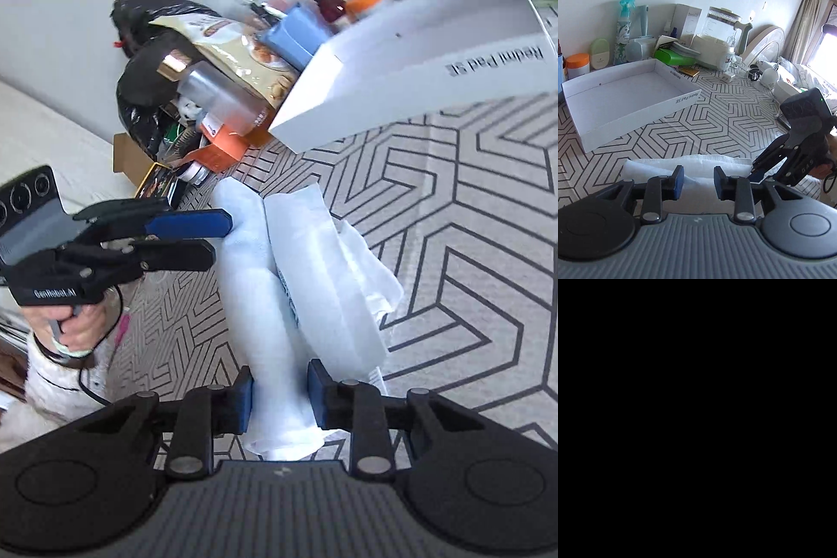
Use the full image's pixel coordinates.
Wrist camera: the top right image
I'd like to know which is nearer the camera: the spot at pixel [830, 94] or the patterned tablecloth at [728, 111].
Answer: the patterned tablecloth at [728, 111]
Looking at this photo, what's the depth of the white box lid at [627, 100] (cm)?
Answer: It's roughly 30.9 cm from the lens.
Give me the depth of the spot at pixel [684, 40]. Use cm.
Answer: It's 50.2 cm away.
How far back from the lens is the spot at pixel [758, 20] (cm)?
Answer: 93.2 cm.
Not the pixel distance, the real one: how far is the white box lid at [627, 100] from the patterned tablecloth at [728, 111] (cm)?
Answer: Somewhere around 24.1 cm.
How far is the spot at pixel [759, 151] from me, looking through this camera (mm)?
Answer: 325 mm, roughly.
